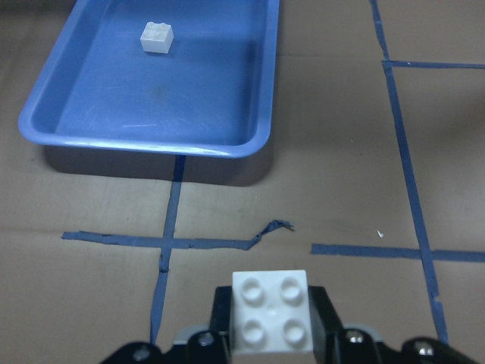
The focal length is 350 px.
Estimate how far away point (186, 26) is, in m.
0.478
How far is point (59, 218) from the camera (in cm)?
34.6
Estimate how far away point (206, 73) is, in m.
0.436
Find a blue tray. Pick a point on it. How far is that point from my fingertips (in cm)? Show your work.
Where the fingertips would meet: at (269, 309), depth ≈ 16.0 cm
Blue tray: at (199, 98), depth ≈ 41.6 cm
Ahead = object depth - fingertip depth = 41.6 - 16.0 = 25.6 cm
Right of the fingertips ≈ -6.4 cm
Down from the fingertips ≈ -15.6 cm
Straight-line distance = sqrt(ahead^2 + right^2 + down^2) = sqrt(25.6^2 + (-6.4)^2 + (-15.6)^2) = 30.7 cm
